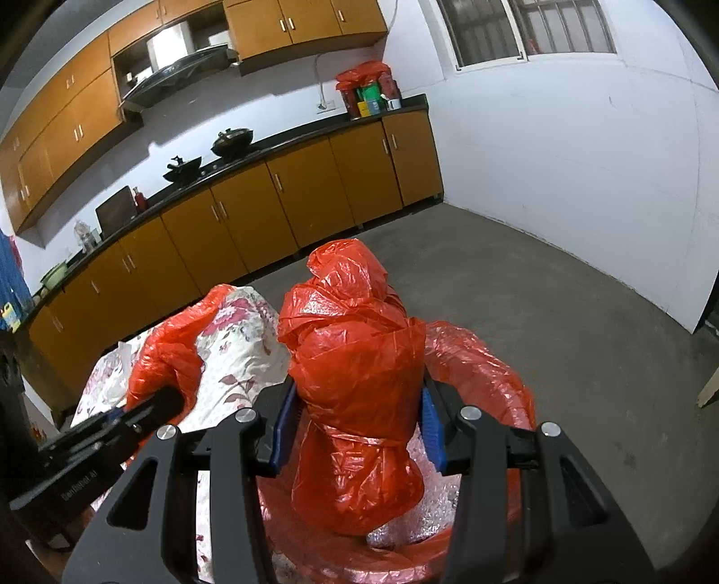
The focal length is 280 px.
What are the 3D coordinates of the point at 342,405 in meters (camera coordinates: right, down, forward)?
(-0.005, 0.037, 0.085)

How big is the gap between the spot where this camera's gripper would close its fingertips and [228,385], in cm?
28.7

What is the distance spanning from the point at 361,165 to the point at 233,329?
153.4 centimetres

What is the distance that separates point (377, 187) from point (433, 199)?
52.2cm

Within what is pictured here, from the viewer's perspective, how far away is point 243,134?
148.6 centimetres

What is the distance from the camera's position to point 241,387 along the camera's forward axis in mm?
334

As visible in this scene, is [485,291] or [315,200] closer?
[485,291]

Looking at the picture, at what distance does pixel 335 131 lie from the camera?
1.525 m

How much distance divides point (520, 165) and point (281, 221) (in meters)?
1.447

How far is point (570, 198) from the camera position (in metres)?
0.962

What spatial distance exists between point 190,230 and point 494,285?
1.723 metres

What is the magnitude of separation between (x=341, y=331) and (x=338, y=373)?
1.4 centimetres

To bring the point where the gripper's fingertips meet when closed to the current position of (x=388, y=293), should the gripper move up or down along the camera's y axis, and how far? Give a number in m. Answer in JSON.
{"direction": "up", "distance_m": 0.036}

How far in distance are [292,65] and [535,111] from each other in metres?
1.809

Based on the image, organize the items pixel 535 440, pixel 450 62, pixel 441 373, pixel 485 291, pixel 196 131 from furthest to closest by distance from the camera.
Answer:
pixel 196 131
pixel 450 62
pixel 485 291
pixel 441 373
pixel 535 440

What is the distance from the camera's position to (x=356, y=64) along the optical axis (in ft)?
5.727

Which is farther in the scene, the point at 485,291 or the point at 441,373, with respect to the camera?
the point at 485,291

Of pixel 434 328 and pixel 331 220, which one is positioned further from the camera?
pixel 331 220

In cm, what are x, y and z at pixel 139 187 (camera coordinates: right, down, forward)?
(-177.6, -84.5, 159.4)

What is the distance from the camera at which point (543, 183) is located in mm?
1074

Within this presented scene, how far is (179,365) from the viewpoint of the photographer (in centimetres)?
13.6

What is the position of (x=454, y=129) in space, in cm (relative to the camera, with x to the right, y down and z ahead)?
(61.7, -104.8, 149.0)

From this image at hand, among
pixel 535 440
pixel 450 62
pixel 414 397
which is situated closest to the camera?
pixel 535 440

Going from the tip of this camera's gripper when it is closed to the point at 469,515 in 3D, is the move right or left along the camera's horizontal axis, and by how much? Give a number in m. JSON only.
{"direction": "right", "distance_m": 0.021}

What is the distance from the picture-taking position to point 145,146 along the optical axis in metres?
1.476

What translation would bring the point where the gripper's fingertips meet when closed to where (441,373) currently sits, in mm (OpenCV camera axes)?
(95, 58, 177)

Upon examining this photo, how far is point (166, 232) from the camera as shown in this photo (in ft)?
4.631
